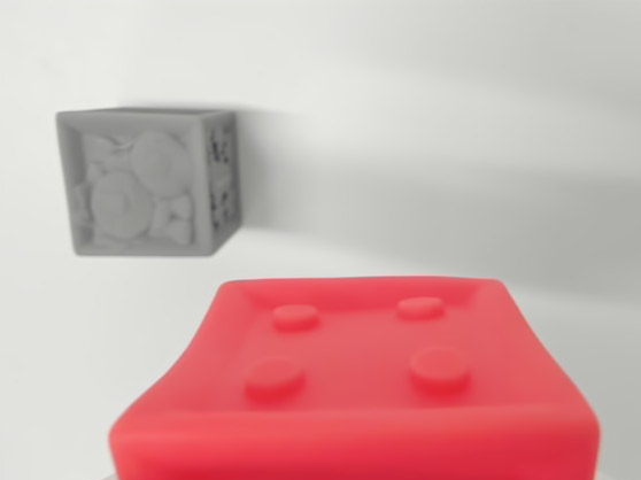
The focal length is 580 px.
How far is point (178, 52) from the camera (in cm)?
25.8
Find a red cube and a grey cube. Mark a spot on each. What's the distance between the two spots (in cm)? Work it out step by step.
Red cube: pixel (432, 389), depth ≈ 7.4 cm
Grey cube: pixel (152, 180), depth ≈ 22.3 cm
Offset across the image ≈ 10.6 cm
Depth offset = 22.3 − 7.4 = 14.9 cm
Distance = √(offset across the image² + depth offset²) = √(10.6² + 14.9²) = 18.3 cm
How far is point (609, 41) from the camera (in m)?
0.26
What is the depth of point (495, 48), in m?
0.26
